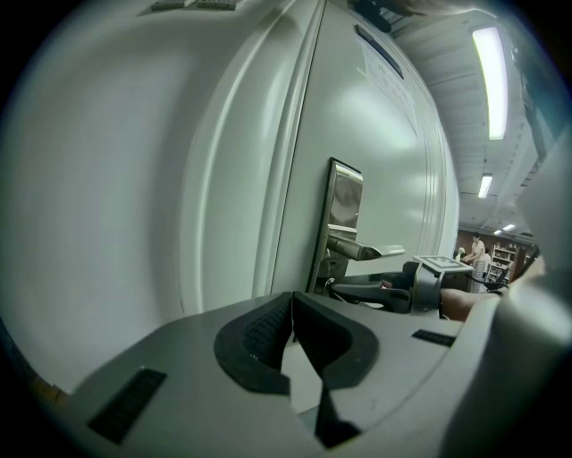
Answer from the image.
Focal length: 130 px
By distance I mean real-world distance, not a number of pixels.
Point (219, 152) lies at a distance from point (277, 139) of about 72 millimeters.
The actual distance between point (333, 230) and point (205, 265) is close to 170 millimeters.
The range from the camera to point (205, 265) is 118 millimeters.
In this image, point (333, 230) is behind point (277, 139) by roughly 47 millimeters.
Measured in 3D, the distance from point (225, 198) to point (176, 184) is 48 millimeters.
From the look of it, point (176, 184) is 99 millimeters from the camera.
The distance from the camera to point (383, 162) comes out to 244 millimeters.
